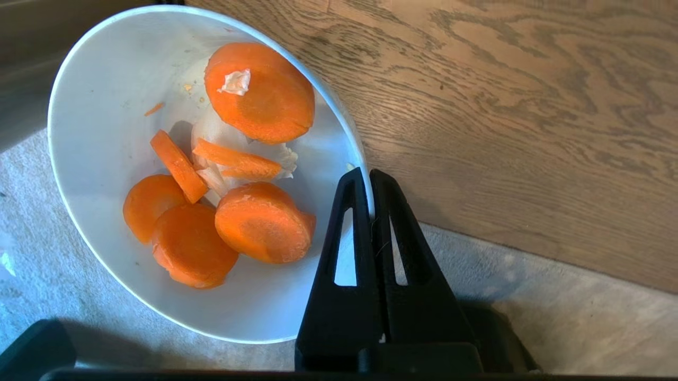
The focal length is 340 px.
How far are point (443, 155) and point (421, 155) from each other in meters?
0.033

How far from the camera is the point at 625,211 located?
1.903 ft

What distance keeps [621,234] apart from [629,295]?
7.55 inches

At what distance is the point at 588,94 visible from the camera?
0.464 m

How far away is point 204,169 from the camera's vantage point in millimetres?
148

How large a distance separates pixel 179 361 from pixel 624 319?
1.103 meters

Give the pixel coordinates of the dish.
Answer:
(105, 90)

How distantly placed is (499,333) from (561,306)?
0.191 m

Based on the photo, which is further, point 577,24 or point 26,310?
point 26,310

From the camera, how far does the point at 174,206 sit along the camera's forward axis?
147 millimetres

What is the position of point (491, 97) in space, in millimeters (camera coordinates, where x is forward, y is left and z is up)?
(472, -206, 132)

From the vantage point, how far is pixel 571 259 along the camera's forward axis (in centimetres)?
65.0

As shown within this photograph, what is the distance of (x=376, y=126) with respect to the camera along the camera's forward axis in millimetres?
505

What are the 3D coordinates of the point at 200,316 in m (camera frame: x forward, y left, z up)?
(0.141, 0.059, -0.052)

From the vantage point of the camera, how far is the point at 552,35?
1.381 ft

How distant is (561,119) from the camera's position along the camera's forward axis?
19.14 inches

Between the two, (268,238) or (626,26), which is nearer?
(268,238)

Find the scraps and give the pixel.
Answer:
[249,158]

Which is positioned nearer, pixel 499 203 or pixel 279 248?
pixel 279 248
